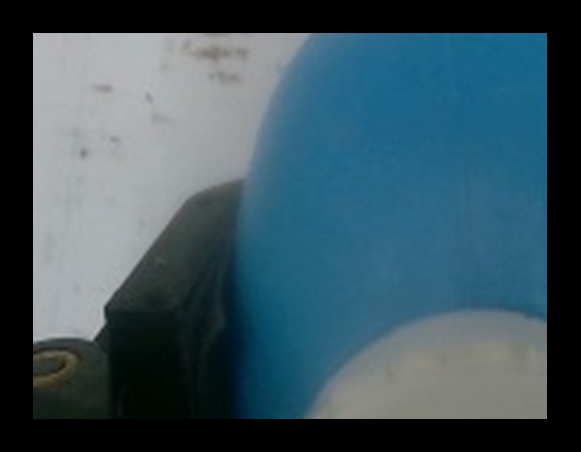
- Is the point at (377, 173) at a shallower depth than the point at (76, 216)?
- yep
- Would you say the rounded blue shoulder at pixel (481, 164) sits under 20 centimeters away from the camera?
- yep
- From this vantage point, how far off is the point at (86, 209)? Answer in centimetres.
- ~34.8 centimeters
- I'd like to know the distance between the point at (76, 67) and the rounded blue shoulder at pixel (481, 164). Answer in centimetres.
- ~29.4 centimeters
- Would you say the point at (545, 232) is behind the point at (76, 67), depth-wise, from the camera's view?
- nope
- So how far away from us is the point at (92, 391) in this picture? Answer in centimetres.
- ~7.2 centimeters
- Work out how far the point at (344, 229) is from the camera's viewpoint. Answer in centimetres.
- ~8.0 centimeters
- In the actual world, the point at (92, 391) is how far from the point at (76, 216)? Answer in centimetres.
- ~29.0 centimeters
